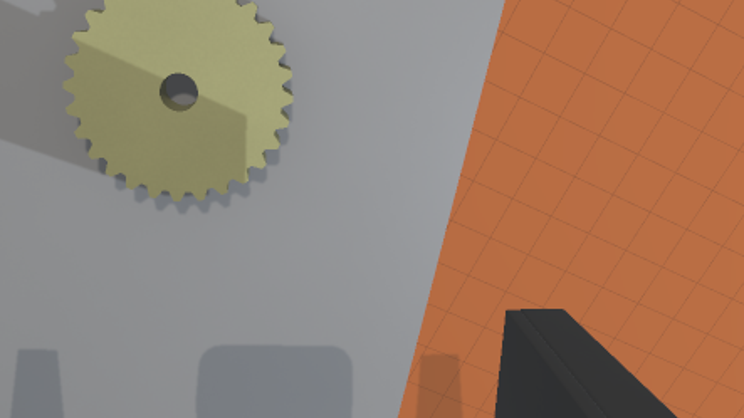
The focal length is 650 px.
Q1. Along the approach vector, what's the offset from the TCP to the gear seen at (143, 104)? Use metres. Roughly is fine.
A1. 0.05 metres more.

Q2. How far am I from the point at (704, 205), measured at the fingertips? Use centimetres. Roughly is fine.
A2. Around 14 centimetres, I'd say.

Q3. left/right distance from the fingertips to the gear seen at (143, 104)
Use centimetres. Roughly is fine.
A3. 2 centimetres to the left, roughly.

